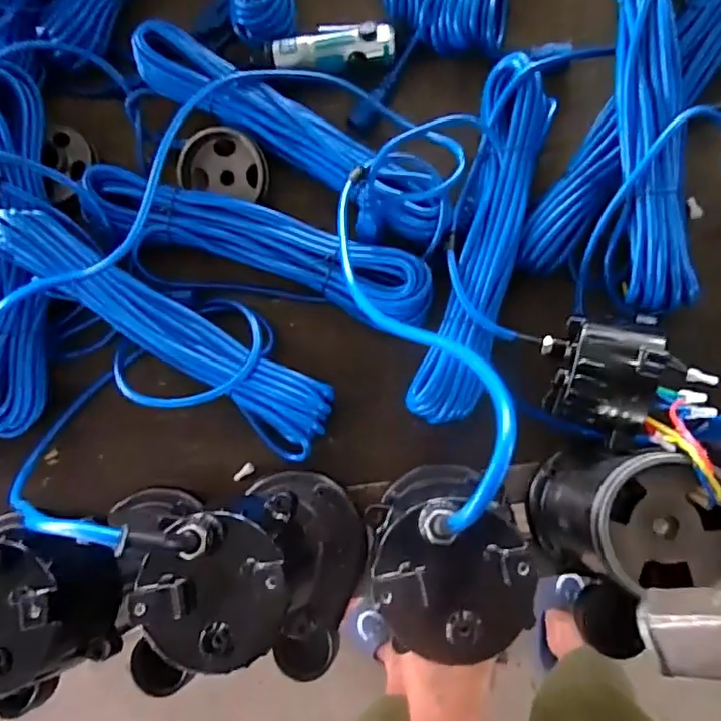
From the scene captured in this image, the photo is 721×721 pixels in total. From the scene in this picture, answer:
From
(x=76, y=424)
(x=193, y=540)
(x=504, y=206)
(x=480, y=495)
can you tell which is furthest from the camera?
(x=76, y=424)

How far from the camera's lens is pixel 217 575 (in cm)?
31.4

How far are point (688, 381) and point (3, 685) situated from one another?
49.6cm

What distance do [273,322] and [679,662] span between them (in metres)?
0.42

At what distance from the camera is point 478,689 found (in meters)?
0.44

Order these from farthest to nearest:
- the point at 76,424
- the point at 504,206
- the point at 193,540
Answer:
the point at 76,424, the point at 504,206, the point at 193,540

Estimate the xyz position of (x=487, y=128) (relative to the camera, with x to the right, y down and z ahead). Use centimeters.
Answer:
(11.8, -21.5, 53.8)

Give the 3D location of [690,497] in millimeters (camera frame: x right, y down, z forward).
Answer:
(206, 86, 359)

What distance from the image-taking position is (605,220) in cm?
50.7

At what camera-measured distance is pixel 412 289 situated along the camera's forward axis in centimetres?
52.2

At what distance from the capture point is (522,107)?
0.53m

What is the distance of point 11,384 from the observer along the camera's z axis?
55.2cm

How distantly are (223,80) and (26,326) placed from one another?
0.988ft

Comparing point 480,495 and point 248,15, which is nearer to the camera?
point 480,495

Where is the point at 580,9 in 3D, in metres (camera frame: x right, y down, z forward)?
(0.228, -0.362, 0.600)

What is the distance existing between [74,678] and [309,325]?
1.24 m

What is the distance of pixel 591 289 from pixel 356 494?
11.30 inches

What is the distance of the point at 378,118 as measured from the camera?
0.59 m

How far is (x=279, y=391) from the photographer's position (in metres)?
0.53

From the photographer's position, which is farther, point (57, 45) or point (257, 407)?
point (57, 45)

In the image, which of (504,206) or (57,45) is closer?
(504,206)

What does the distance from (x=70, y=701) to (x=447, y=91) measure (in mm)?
1500

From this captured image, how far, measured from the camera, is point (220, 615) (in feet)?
1.03
